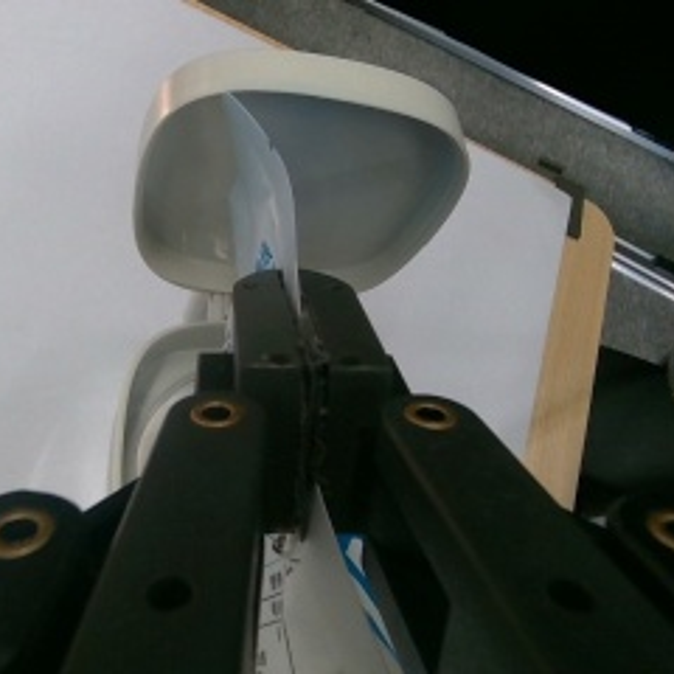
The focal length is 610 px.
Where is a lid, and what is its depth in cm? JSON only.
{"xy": [360, 127], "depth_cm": 12.6}
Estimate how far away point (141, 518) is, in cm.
6.1
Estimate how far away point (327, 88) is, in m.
0.112
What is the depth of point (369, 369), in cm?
8.7
